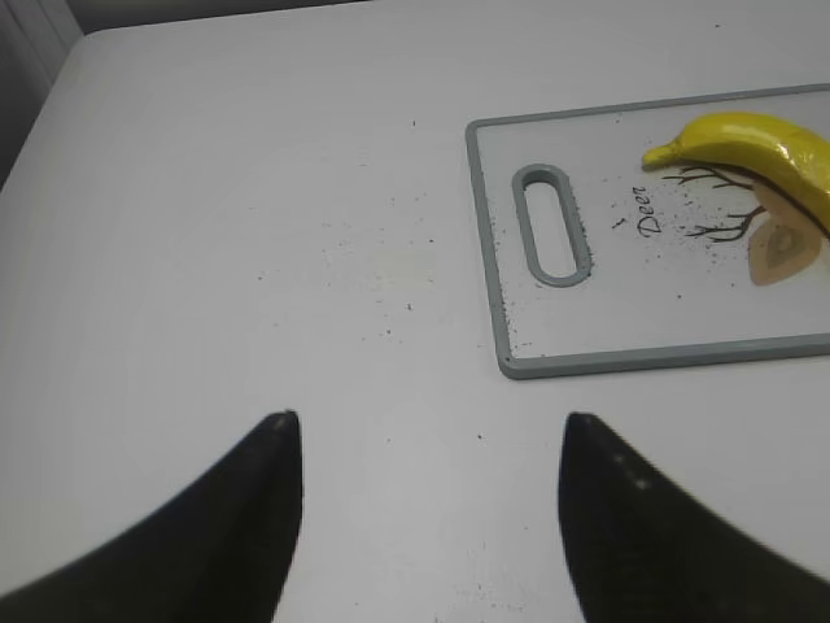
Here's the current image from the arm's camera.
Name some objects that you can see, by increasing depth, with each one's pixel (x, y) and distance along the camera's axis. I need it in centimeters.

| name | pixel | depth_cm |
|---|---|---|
| white cutting board | [655, 295] | 38.9 |
| yellow banana | [795, 158] | 40.9 |

